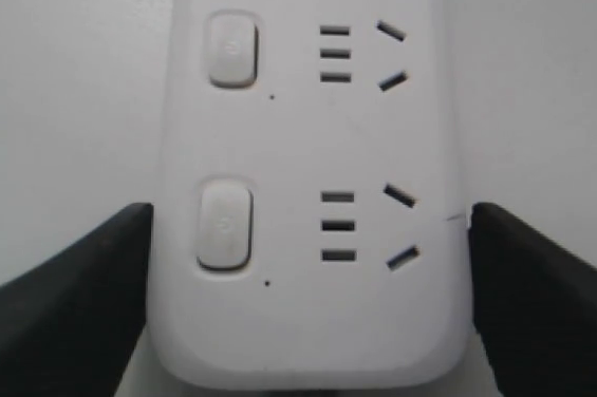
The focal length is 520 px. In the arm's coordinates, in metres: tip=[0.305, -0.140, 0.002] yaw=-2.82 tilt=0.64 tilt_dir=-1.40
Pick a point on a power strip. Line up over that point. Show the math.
Power strip: at (312, 158)
Where the gripper would land: (317, 261)
Error right in the picture ≈ -0.002 m
Error up in the picture ≈ 0.023 m
Picture right, in the arm's axes = (cos(yaw), sin(yaw)) = (cos(-2.82), sin(-2.82)) = (-0.949, -0.316)
Picture up, in the arm's axes = (-sin(yaw), cos(yaw)) = (0.316, -0.949)
Move = error right * picture right + error up * picture up = -0.002 * (-0.949, -0.316) + 0.023 * (0.316, -0.949) = (0.009, -0.021) m
Goal = tip + move = (0.305, -0.140) + (0.009, -0.021) = (0.314, -0.161) m
Length of the move = sqrt(0.009^2 + (-0.021)^2) = 0.023 m
Lined up before the move (within 0.02 m)? 0.023 >= 0.02, so no
